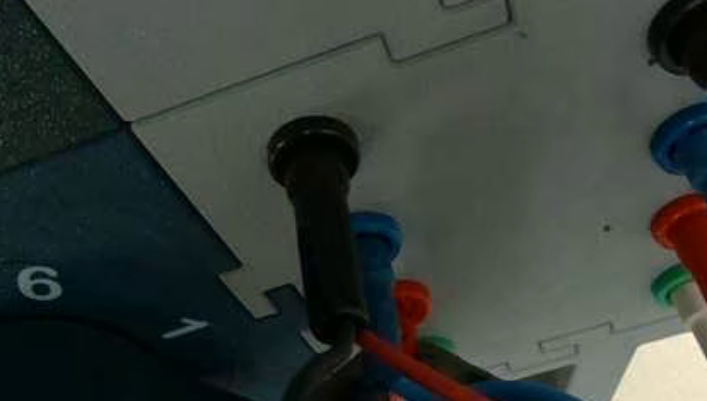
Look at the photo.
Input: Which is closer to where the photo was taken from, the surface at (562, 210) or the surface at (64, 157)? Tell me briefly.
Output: Should be the surface at (64, 157).
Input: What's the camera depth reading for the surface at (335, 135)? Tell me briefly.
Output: It's about 107 mm away.
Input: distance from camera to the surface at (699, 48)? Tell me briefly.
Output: Around 97 mm.
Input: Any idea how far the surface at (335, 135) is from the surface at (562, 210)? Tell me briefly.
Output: 48 mm or so.
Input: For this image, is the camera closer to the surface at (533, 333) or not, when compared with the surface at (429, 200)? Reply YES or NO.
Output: NO
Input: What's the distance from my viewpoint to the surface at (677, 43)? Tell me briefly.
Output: 101 mm, roughly.
